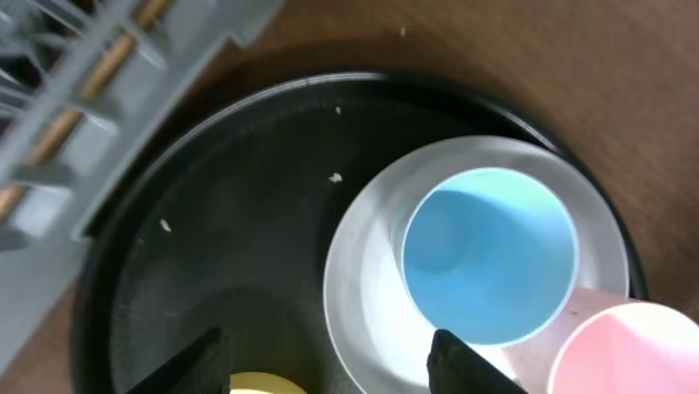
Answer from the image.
<question>With columns numbered from the left edge, is the column shift that would bring the blue cup to the centre positive or negative?
[A] positive
[B] negative</question>
<answer>B</answer>
<question>If this image were rotated 180 degrees, which side of the blue cup would the gripper be on, left or right?
[A] right
[B] left</question>
<answer>A</answer>
